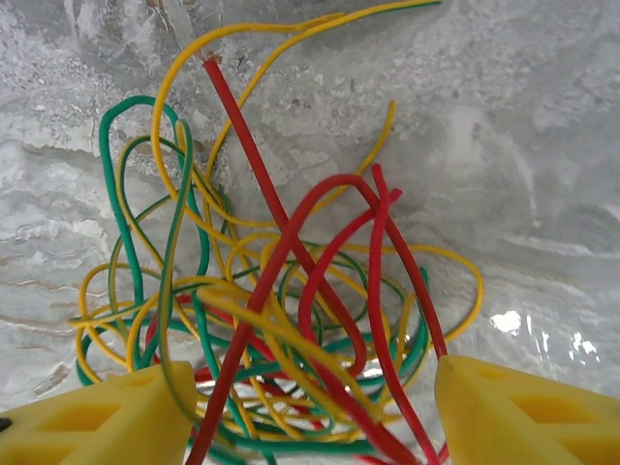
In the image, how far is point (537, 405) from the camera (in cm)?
7.2

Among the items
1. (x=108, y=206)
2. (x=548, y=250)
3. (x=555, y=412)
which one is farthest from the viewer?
(x=108, y=206)

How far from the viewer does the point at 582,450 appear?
0.059m

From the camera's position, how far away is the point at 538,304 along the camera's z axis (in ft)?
0.398

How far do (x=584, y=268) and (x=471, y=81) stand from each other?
2.67 inches

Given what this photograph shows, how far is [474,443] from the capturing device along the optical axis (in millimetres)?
75

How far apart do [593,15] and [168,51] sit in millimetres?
127

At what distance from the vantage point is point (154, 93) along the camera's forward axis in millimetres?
129

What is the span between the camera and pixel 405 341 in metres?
0.128

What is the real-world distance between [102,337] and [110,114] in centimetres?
8.9

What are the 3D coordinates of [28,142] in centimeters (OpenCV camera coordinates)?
(-10.7, -3.4, 14.1)

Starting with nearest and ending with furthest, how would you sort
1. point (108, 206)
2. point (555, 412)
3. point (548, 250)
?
point (555, 412) < point (548, 250) < point (108, 206)

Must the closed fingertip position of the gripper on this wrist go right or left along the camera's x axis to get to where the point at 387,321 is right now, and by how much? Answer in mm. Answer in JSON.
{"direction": "right", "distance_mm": 25}

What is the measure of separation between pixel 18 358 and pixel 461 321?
0.184 metres

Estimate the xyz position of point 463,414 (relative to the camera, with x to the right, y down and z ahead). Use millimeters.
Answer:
(32, 38, 79)

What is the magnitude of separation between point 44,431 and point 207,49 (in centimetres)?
11.1

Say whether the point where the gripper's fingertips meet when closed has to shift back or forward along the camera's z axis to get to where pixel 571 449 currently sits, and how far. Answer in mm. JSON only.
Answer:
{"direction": "back", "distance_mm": 35}

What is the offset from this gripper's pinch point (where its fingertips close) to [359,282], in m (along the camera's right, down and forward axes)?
(0.016, -0.018, 0.037)

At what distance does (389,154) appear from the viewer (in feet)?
0.393

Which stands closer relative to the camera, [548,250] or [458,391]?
[458,391]

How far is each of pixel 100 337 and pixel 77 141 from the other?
7.7 cm

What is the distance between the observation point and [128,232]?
0.138 metres

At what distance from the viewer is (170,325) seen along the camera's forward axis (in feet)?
0.472

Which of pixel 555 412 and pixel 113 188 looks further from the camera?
pixel 113 188

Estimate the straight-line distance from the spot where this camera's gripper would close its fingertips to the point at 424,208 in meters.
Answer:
0.062

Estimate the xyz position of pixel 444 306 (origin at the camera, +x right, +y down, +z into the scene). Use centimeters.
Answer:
(4.5, 2.5, 12.7)

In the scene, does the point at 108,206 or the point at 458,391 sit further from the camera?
the point at 108,206
